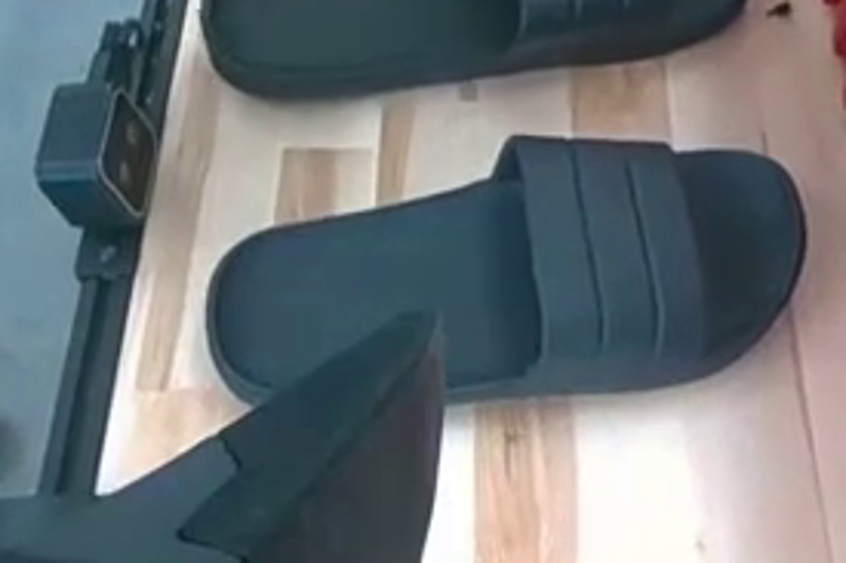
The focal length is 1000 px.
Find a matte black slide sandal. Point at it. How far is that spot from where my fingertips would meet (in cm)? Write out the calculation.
Where the fingertips would meet: pixel (667, 343), depth ≈ 10.9 cm
Matte black slide sandal: pixel (601, 266), depth ≈ 36.1 cm
Forward = object depth − fingertip depth = 36.1 − 10.9 = 25.2 cm
Right of the fingertips ≈ 0.1 cm
Down from the fingertips ≈ 1.5 cm
Total distance = √(forward² + right² + down²) = √(25.2² + 0.1² + 1.5²) = 25.2 cm
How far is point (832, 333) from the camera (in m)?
0.414
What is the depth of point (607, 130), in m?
0.459
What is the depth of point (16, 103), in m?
1.426
